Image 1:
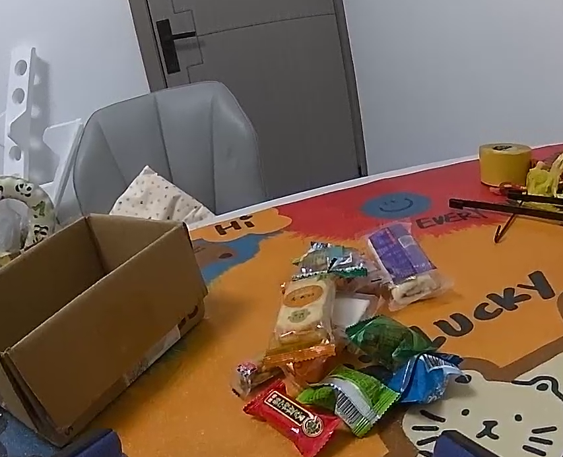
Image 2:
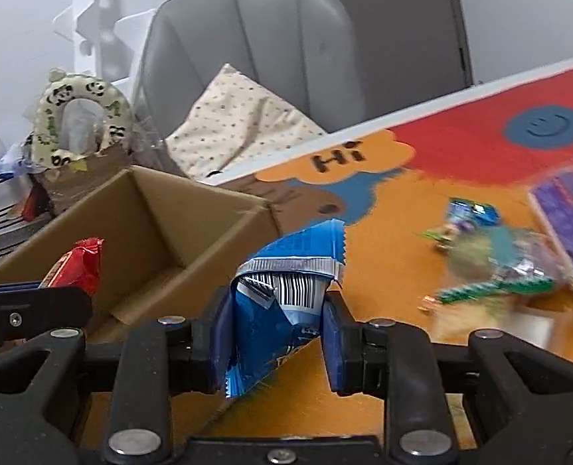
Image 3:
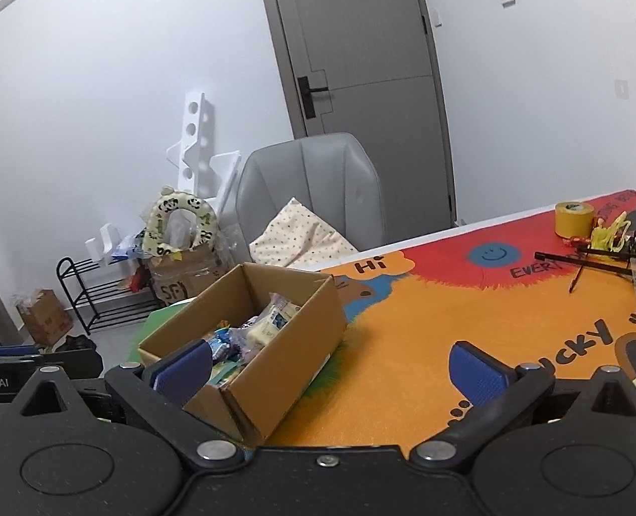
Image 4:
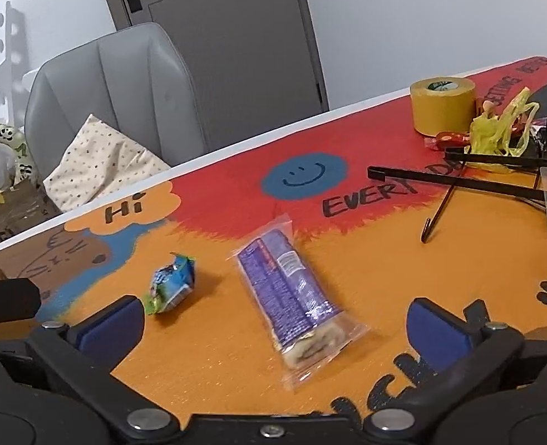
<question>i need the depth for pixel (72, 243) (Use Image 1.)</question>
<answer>0.50 m</answer>
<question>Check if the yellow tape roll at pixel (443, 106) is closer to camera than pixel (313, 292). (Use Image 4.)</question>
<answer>no</answer>
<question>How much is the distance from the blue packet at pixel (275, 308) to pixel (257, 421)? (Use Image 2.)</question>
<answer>0.18 m</answer>
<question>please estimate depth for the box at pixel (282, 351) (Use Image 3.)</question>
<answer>0.37 m</answer>
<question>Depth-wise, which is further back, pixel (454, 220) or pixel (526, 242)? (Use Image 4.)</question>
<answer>pixel (454, 220)</answer>
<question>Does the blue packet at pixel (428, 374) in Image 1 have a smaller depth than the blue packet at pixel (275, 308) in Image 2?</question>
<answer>no</answer>
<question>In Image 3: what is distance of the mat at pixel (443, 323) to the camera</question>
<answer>0.48 m</answer>
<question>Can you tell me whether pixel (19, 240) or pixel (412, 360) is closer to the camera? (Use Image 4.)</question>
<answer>pixel (412, 360)</answer>
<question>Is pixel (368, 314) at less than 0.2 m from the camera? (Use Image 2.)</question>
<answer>no</answer>
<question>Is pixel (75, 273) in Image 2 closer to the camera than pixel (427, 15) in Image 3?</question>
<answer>yes</answer>
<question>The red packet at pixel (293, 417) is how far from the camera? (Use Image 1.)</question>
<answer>0.31 m</answer>
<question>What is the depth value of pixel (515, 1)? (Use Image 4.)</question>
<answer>0.66 m</answer>
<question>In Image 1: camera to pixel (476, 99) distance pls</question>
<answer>1.33 m</answer>
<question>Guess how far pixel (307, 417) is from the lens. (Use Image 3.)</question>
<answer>0.38 m</answer>
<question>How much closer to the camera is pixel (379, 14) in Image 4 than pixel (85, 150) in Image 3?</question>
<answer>0.63 m</answer>
